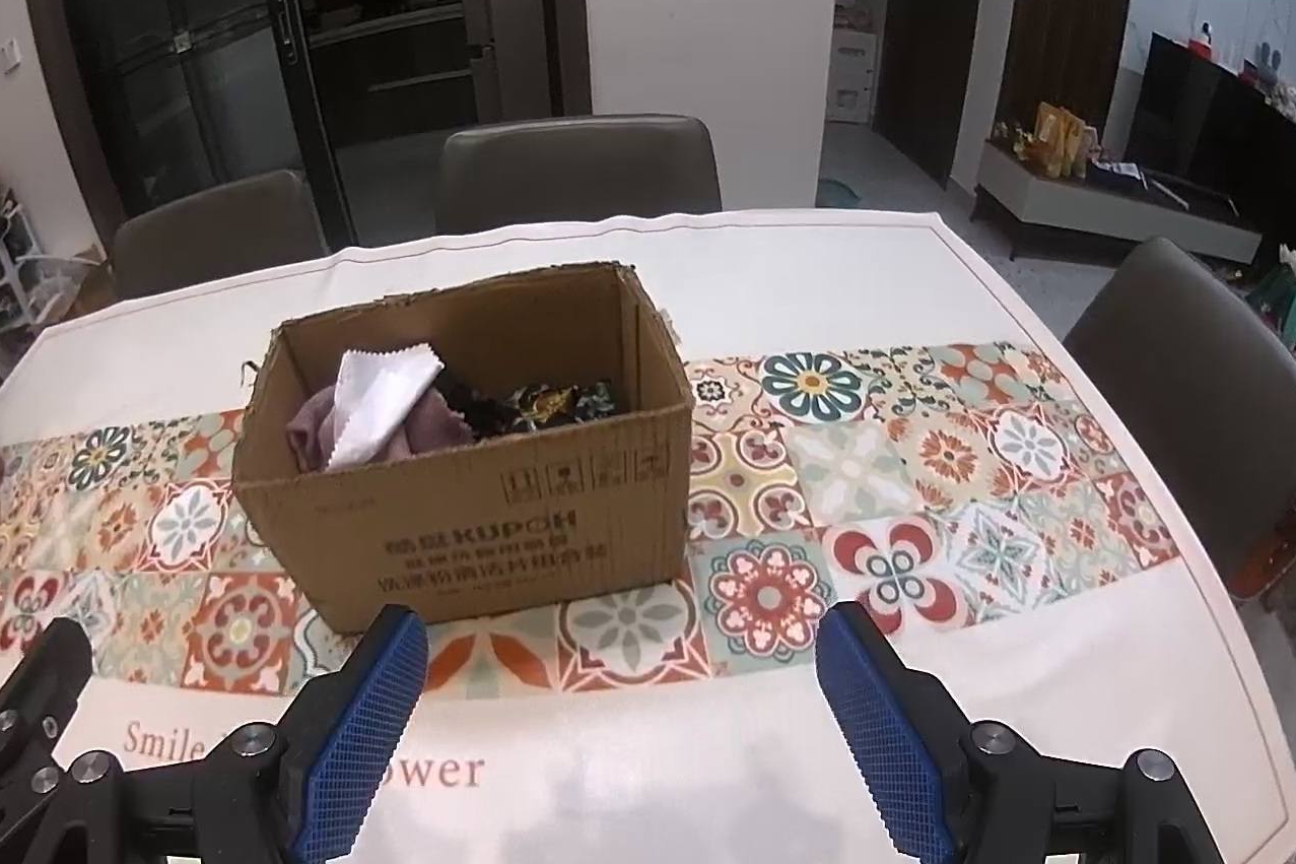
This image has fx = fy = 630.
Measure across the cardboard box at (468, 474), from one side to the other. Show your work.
Real size: about 20.4 cm
Edge pixels: (436, 291), (492, 612)
Apparent size = sqrt((492 - 436)^2 + (612 - 291)^2) = 326 px
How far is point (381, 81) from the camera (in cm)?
292.0
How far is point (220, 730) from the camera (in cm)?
32.1
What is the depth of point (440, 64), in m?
2.895
